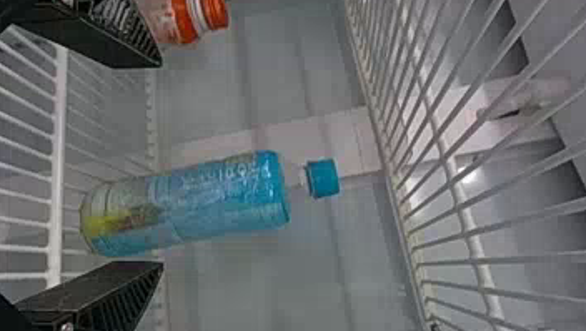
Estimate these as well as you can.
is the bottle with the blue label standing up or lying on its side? it's lying on its side.
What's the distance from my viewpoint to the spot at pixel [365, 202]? approx. 17.0in
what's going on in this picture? a bottle with a blue label and cap is between the dark jaws of a gripper, with white wire racks on both sides and an orange and white object near the top.
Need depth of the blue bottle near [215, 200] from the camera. approx. 10.9in
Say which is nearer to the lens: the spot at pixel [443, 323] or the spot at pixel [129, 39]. the spot at pixel [129, 39]
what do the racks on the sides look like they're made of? they look like white-coated metal wire.
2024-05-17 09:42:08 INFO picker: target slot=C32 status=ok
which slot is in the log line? the slot is C32.
